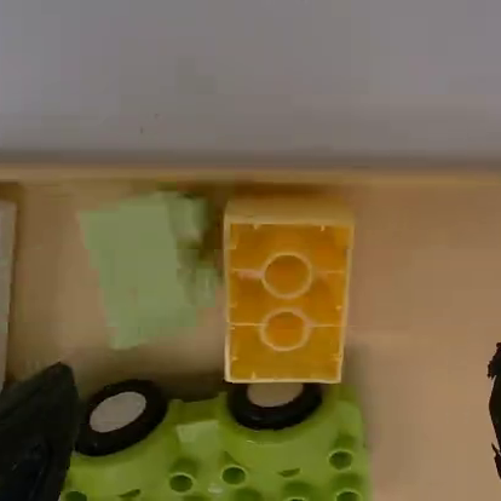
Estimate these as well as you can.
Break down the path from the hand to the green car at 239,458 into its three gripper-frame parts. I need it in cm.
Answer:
Approximately 1.4cm to the left, 5.2cm down and 2.3cm forward.
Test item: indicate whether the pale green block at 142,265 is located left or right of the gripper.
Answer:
Confirmed: left.
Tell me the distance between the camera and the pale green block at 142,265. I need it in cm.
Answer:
12.9cm or so.
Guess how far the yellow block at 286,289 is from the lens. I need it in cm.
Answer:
12.5cm.
